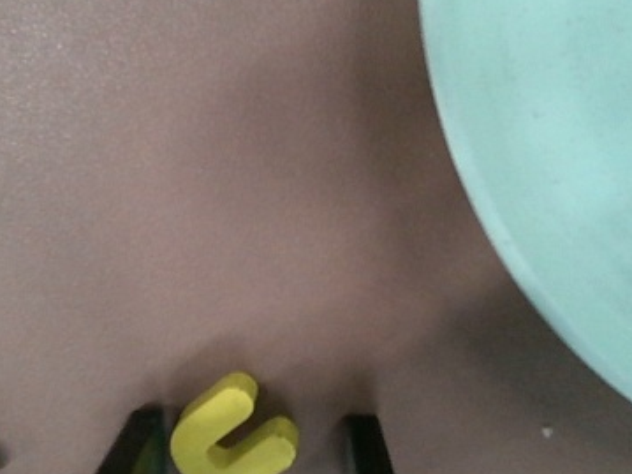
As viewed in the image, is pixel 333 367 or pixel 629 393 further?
pixel 333 367

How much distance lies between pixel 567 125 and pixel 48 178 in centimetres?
10.7

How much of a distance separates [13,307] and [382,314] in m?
0.082

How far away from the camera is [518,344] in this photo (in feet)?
0.492

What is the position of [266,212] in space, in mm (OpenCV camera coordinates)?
(-10, -5, 144)

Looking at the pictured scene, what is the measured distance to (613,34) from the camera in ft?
0.423

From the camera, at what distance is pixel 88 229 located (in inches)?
5.72

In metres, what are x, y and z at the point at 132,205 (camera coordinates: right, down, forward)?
(-0.039, -0.007, 0.144)

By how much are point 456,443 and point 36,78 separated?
0.121m

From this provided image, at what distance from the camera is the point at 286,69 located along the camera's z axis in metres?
0.136

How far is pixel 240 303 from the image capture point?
0.149m

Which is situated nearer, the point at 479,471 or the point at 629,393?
the point at 629,393

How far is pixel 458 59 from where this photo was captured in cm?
11.3

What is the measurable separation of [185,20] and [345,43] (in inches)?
1.28

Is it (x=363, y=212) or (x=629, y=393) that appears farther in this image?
(x=363, y=212)

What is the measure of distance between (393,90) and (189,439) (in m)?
0.085

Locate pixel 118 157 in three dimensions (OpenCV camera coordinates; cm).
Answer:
(-4.1, -1.7, 14.1)

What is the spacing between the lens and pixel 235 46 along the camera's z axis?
135mm

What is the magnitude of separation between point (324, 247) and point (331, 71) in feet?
0.121

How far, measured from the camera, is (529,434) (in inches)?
6.12

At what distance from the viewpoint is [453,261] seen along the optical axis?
0.146 m
